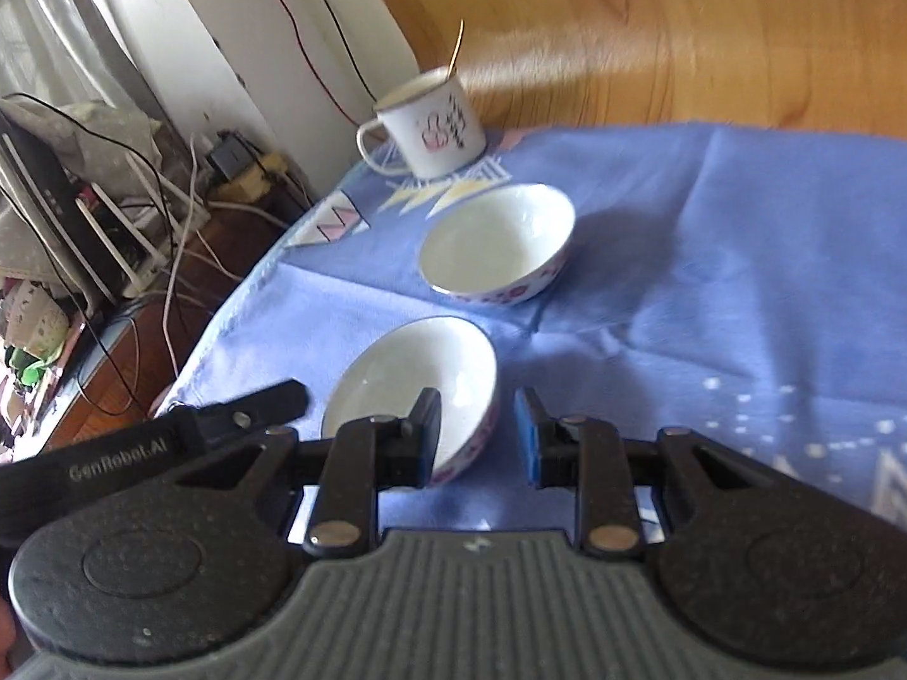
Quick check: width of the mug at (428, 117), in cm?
11.3 centimeters.

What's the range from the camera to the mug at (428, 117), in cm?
39.7 centimeters.

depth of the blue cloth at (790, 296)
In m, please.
0.183 meters.

